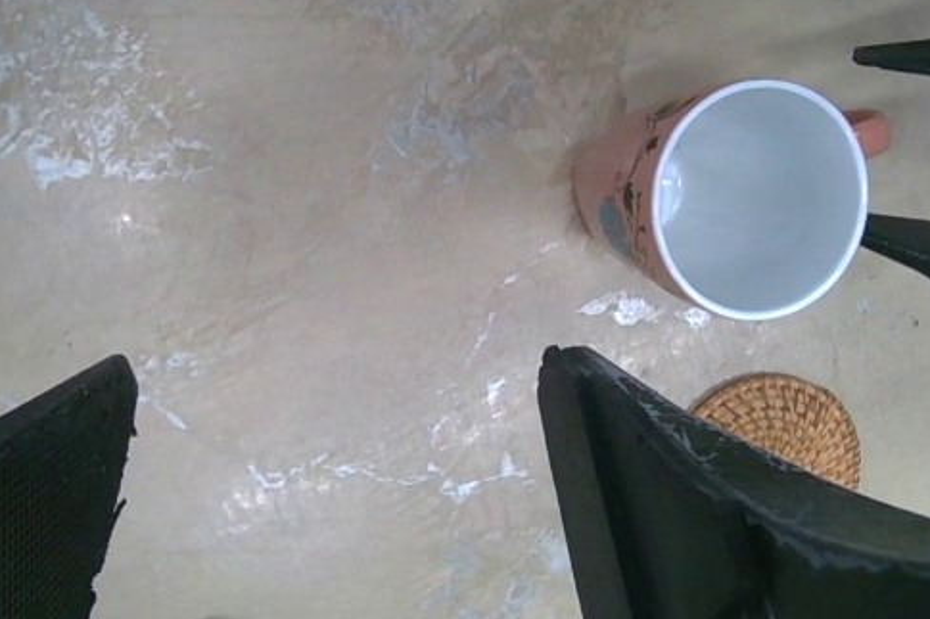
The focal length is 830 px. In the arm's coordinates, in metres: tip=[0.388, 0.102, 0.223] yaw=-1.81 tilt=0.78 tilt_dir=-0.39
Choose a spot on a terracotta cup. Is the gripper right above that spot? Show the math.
Terracotta cup: pixel (723, 177)
Spot straight below the gripper: (300, 255)
Offset right in the picture ≈ 0.173 m
Offset up in the picture ≈ 0.035 m
Picture right, in the arm's axes = (cos(yaw), sin(yaw)) = (cos(-1.81), sin(-1.81)) = (-0.237, -0.972)
Picture up, in the arm's axes = (-sin(yaw), cos(yaw)) = (0.972, -0.237)
Move = offset right × picture right + offset up × picture up = 0.173 × (-0.237, -0.972) + 0.035 × (0.972, -0.237) = (-0.007, -0.176) m
New position = tip + move = (0.388, 0.102) + (-0.007, -0.176) = (0.381, -0.074) m
Distance to move = √((-0.007)² + (-0.176)²) = 0.176 m
Lined up (within 0.02 m)? 0.176 ≥ 0.02, so no
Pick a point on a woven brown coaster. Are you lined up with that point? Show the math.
Woven brown coaster: pixel (785, 412)
Spot straight below the gripper: (300, 255)
Offset right in the picture ≈ 0.233 m
Offset up in the picture ≈ -0.079 m
Picture right, in the arm's axes = (cos(yaw), sin(yaw)) = (cos(-1.81), sin(-1.81)) = (-0.237, -0.972)
Picture up, in the arm's axes = (-sin(yaw), cos(yaw)) = (0.972, -0.237)
Move = offset right × picture right + offset up × picture up = 0.233 × (-0.237, -0.972) + (-0.079) × (0.972, -0.237) = (-0.132, -0.208) m
New position = tip + move = (0.388, 0.102) + (-0.132, -0.208) = (0.256, -0.106) m
Distance to move = √((-0.132)² + (-0.208)²) = 0.246 m
Lined up (within 0.02 m)? 0.246 ≥ 0.02, so no
